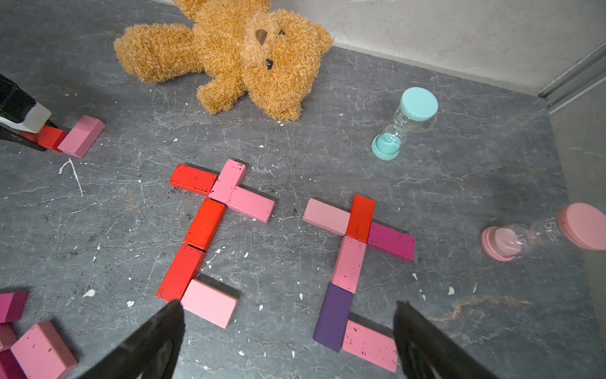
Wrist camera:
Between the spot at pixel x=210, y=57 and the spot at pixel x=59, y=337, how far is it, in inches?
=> 15.1 in
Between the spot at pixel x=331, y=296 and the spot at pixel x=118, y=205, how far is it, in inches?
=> 12.1 in
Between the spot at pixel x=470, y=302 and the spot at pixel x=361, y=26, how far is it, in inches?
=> 18.6 in
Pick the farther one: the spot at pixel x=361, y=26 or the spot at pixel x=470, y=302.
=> the spot at pixel x=361, y=26
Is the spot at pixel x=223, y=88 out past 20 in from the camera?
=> nope
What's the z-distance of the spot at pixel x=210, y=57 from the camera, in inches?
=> 13.1 in
